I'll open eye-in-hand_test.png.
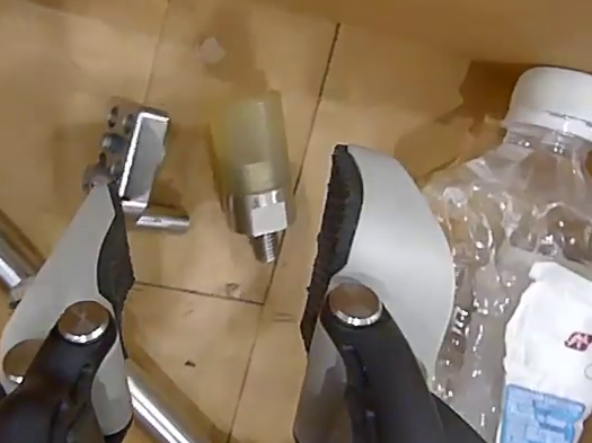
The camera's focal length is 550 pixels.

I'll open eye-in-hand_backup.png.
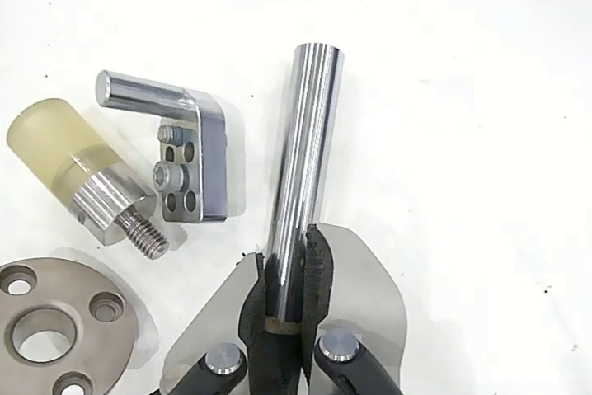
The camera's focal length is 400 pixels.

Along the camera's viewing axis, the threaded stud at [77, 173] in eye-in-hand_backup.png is 12.7 centimetres out.
